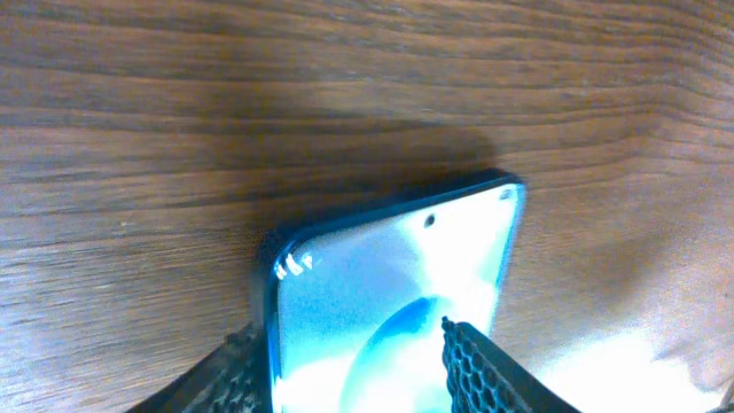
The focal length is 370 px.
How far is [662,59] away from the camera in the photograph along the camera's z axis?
0.117 metres

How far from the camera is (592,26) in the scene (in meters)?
0.100

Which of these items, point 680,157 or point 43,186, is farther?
point 680,157

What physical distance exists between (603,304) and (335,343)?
143 mm

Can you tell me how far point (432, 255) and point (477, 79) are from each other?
0.147 ft

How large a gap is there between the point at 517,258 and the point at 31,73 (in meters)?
0.132

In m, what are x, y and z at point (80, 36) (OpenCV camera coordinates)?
(-0.045, -0.027, 0.058)

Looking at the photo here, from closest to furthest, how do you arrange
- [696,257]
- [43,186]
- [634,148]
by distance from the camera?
[43,186] → [634,148] → [696,257]

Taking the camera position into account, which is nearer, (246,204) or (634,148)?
(246,204)

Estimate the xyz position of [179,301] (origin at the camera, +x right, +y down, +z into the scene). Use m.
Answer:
(-0.042, 0.021, 0.083)

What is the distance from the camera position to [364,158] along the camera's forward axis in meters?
0.088

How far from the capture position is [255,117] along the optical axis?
0.241ft

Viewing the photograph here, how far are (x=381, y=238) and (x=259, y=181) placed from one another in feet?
0.096

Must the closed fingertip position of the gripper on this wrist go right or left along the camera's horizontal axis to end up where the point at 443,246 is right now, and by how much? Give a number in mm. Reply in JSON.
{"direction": "right", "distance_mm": 20}

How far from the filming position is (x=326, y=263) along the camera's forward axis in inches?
3.19

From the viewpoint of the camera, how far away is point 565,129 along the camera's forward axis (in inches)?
4.40

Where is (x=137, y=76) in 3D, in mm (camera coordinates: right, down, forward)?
(-39, -22, 63)

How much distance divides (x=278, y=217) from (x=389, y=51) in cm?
4.4

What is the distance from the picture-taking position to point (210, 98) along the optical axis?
0.226 feet

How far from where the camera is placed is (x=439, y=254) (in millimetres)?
94

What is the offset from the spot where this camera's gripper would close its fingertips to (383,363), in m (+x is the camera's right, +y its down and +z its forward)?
(0.005, 0.009, 0.006)

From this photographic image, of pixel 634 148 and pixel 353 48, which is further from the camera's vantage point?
pixel 634 148

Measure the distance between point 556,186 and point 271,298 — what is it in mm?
96

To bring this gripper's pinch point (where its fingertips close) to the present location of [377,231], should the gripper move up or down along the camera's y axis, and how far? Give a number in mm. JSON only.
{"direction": "up", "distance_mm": 28}

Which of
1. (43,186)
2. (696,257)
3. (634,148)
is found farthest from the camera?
(696,257)

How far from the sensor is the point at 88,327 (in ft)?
0.253

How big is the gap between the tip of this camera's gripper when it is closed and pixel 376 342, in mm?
4
